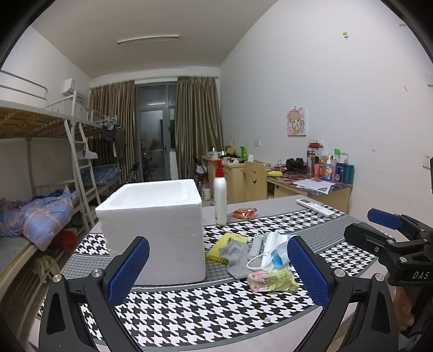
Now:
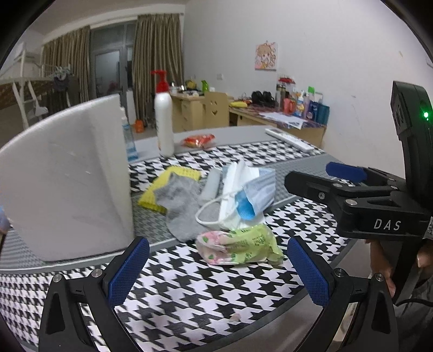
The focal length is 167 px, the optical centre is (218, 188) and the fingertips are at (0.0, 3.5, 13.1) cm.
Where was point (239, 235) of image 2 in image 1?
[273, 273]
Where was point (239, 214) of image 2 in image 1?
[273, 264]
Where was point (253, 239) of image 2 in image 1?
[280, 275]
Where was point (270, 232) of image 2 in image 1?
[291, 273]
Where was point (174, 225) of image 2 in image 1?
[232, 270]
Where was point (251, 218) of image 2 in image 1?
[280, 266]
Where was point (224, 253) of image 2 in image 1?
[263, 284]
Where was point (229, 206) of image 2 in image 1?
[267, 259]
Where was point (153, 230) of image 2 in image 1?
[218, 273]
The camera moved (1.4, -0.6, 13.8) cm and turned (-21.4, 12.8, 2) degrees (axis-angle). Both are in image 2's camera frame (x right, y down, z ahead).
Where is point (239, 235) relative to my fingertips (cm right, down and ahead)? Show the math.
Match in image 1: (273, 273)
Lens distortion: too large to triangulate
Estimated depth ~ 15.0 cm
Right of the camera = (x - centre x) * depth / focal length = (239 - 218) * 15.0 / 167 = 1.9 cm
Down from the camera = (y - centre y) * depth / focal length = (235 - 188) * 15.0 / 167 = 4.2 cm
From the fingertips = (right, down, depth) - fingertips = (1.9, 4.2, 15.0) - (0.0, 3.5, 13.1) = (1.9, 0.7, 1.9) cm
Would the fingertips close on that exact spot? no
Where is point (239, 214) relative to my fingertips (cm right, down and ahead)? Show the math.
Match in image 1: (273, 264)
Lens distortion: too large to triangulate
Estimated depth ~ 19.5 cm
Right of the camera ~ 2.6 cm
Down from the camera ~ 3.1 cm
From the fingertips = (right, down, depth) - fingertips = (2.6, 3.1, 19.5) - (0.0, 3.5, 13.1) = (2.6, -0.4, 6.4) cm
Would the fingertips close on that exact spot? no
